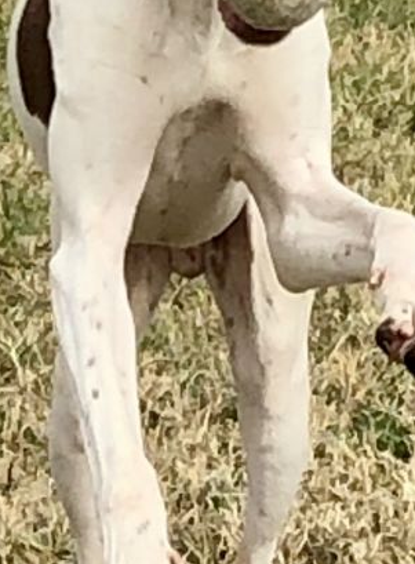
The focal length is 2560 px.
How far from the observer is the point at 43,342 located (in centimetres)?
429

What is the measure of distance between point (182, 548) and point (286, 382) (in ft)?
1.69

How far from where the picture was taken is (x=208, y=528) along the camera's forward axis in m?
3.62

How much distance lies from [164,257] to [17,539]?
20.8 inches

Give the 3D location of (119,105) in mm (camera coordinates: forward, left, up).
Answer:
(2904, 100, 200)

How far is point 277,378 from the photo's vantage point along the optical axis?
3.16 metres

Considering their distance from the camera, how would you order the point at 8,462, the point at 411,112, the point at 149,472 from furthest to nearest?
the point at 411,112, the point at 8,462, the point at 149,472

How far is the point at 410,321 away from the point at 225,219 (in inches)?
22.5

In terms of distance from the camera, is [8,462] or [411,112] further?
[411,112]

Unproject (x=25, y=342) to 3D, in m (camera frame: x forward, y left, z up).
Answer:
(4.28, 0.30, -0.10)

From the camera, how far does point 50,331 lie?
170 inches

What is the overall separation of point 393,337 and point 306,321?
62 cm

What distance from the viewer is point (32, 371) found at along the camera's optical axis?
418 centimetres

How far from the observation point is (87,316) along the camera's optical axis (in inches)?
112

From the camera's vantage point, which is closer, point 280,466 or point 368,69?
point 280,466

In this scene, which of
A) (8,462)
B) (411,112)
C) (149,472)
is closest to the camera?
(149,472)

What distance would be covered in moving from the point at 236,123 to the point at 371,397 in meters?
1.18

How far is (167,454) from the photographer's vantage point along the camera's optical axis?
3.88 metres

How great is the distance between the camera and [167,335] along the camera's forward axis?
4.32m

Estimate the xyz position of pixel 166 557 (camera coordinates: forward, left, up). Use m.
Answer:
(2.70, 0.04, -0.29)

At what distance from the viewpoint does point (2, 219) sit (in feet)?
15.8

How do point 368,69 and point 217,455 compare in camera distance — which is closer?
point 217,455

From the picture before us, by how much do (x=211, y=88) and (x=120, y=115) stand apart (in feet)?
0.36
